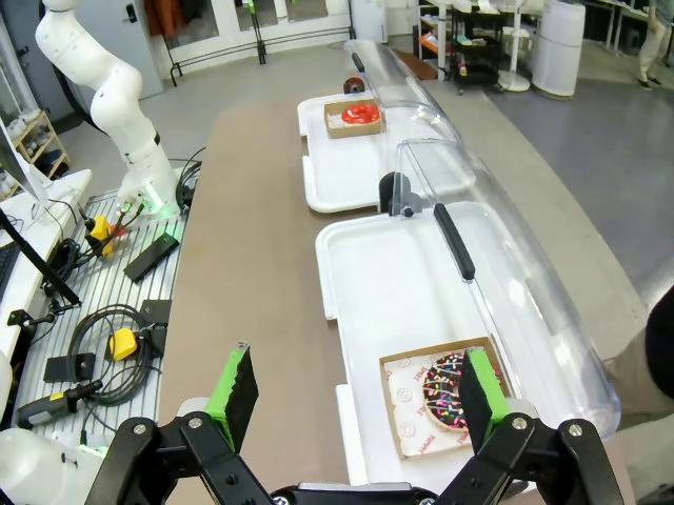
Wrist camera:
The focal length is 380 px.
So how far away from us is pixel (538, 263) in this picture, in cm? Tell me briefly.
The camera sees pixel (538, 263) at a depth of 37.2 cm.

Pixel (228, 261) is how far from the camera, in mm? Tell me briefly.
The range from the camera to pixel (228, 261) is 635 mm.

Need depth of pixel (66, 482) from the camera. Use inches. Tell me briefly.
Along the camera's viewing axis, pixel (66, 482) is 14.5 in out.

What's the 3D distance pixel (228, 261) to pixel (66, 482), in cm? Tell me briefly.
The Euclidean distance from pixel (228, 261) to pixel (66, 482) measures 45.1 cm.

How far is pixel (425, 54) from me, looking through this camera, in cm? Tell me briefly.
Measured from the camera, pixel (425, 54) is 319.8 cm away.

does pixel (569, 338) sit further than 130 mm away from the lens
yes

